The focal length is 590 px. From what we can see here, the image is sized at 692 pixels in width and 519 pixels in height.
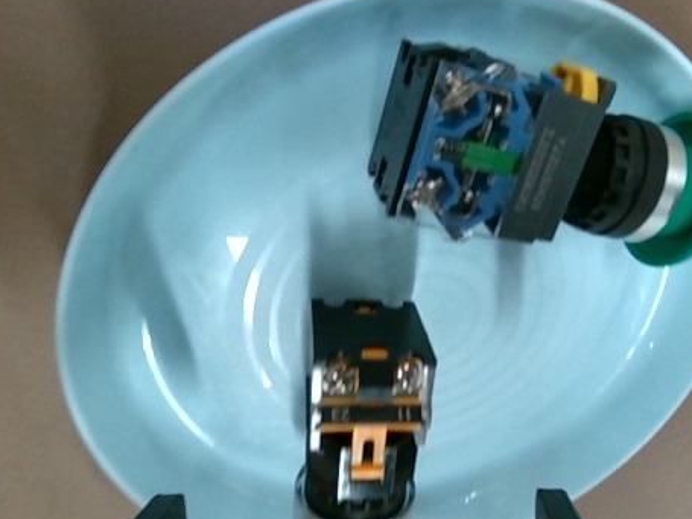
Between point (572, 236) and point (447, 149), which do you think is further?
point (572, 236)

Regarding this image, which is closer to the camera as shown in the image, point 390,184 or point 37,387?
point 390,184

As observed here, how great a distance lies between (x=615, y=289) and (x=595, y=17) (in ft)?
0.297

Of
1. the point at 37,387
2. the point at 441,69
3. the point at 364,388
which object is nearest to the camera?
the point at 441,69

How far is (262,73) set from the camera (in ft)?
0.409

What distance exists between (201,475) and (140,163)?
4.04 inches

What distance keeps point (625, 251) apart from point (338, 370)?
9.8cm

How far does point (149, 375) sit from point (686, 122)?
15.2 centimetres

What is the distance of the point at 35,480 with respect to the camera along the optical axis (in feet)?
0.590

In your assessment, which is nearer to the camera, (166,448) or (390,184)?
(390,184)

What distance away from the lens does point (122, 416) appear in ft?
0.525

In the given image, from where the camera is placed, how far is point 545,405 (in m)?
0.202

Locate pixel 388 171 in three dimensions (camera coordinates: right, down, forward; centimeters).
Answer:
(0.9, -1.9, 12.7)

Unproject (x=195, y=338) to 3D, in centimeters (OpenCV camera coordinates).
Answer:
(-4.0, 2.1, 16.2)

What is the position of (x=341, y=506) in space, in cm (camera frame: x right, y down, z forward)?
(-0.1, 6.3, 14.8)

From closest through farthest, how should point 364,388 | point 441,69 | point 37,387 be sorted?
1. point 441,69
2. point 364,388
3. point 37,387

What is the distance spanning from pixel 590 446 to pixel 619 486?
5.3cm

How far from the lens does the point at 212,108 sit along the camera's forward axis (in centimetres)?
12.7

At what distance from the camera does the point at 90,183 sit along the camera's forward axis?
139 mm

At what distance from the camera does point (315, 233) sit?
153mm

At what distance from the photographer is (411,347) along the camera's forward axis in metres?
0.142

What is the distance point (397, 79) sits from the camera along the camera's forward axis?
0.421 ft

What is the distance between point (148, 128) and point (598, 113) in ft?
0.289
